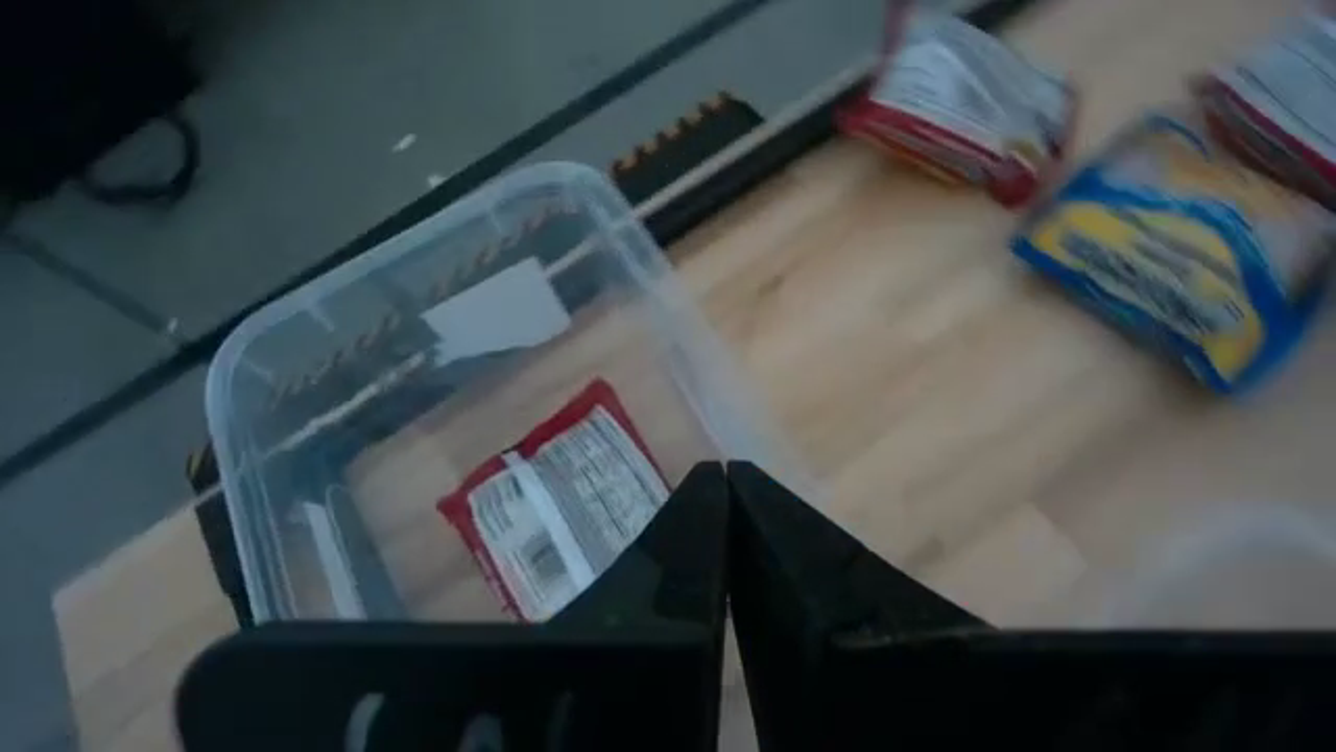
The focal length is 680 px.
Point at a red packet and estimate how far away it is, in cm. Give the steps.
Pixel: (554, 504)
Edge pixels: (481, 566), (645, 445)
Size in pixels = sqrt((645 - 481)^2 + (566 - 445)^2) = 204 px
Real size: about 10.8 cm
Depth = focal length * real size / size in pixels = 680 * 10.8 / 204 = 36.0 cm
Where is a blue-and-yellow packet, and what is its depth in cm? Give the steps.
Pixel: (1180, 243)
Edge pixels: (1128, 328), (1239, 166)
Size in pixels = sqrt((1239 - 1128)^2 + (328 - 166)^2) = 196 px
Real size: about 10.8 cm
Depth = focal length * real size / size in pixels = 680 * 10.8 / 196 = 37.5 cm
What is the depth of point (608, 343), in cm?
43.1
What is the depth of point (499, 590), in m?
0.349
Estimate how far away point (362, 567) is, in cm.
39.0
